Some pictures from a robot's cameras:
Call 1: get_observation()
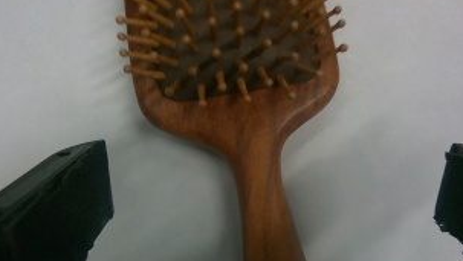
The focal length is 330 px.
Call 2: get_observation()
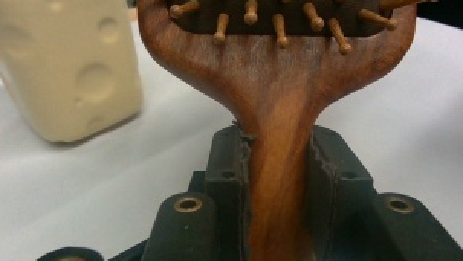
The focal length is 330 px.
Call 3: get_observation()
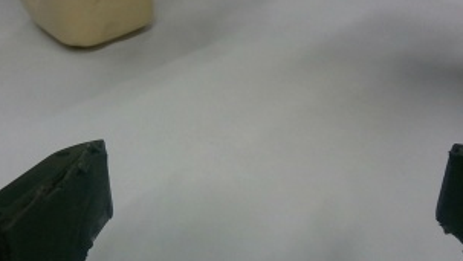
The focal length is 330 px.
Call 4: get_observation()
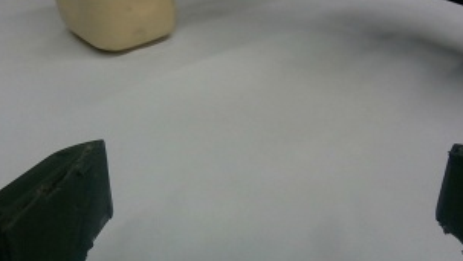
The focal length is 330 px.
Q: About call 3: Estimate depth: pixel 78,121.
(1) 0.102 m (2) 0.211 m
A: 2
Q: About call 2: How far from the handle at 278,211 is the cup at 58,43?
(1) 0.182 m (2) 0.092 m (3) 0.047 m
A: 1
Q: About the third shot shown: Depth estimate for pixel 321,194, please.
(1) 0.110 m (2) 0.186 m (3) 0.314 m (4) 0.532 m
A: 2
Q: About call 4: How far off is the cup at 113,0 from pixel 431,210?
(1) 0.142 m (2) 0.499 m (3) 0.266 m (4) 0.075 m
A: 3
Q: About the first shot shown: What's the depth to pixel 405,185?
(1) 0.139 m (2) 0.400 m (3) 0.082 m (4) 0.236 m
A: 1
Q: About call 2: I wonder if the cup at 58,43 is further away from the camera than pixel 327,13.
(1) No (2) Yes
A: 2
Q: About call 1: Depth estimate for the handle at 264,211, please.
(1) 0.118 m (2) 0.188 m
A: 1
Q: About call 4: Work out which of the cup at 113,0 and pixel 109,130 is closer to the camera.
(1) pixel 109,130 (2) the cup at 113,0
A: 1
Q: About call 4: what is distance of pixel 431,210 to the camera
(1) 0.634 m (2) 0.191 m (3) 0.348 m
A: 2
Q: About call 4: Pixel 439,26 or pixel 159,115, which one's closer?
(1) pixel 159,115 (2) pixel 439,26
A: 1
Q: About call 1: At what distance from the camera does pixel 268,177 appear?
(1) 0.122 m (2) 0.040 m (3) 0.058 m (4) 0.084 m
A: 1
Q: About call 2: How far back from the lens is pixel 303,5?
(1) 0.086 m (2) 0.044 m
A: 1
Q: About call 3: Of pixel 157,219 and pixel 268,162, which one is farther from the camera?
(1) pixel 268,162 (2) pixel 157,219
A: 1
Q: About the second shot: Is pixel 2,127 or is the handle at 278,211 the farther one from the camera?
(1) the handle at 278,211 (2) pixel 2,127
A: 2
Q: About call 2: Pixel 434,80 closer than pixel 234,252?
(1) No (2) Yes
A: 1
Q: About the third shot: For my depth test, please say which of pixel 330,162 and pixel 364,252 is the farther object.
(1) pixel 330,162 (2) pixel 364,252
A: 1
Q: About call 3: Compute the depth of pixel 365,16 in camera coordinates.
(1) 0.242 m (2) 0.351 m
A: 2
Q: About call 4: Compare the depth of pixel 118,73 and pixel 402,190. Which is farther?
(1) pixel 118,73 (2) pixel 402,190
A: 1
